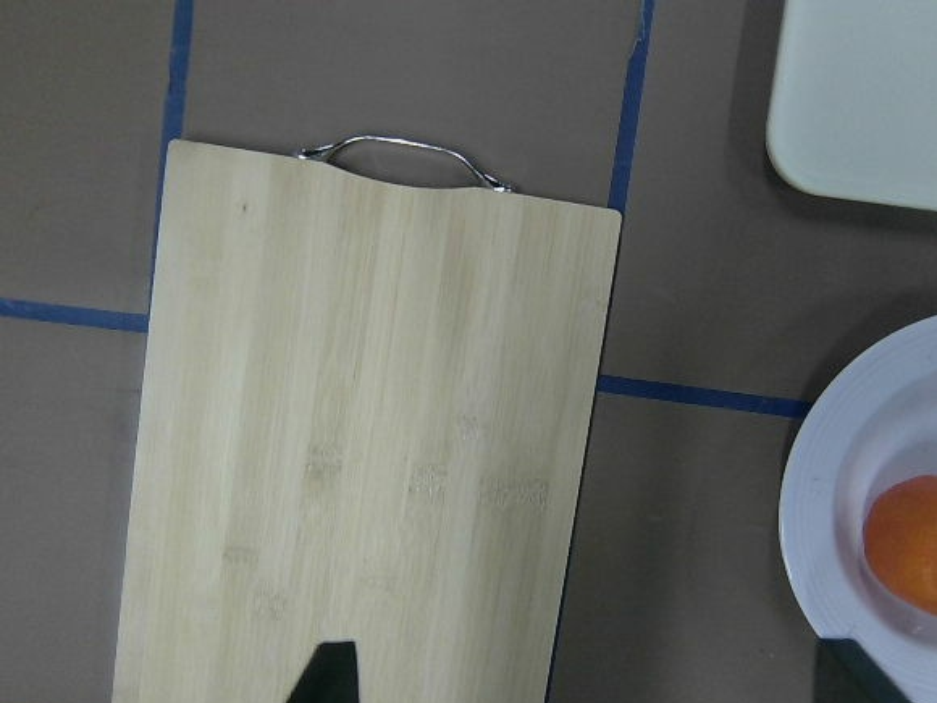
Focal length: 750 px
Input: Please estimate the fingertips' distance from the white round plate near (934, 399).
(A) 16 cm (B) 72 cm (C) 34 cm (D) 155 cm
Output: (C)
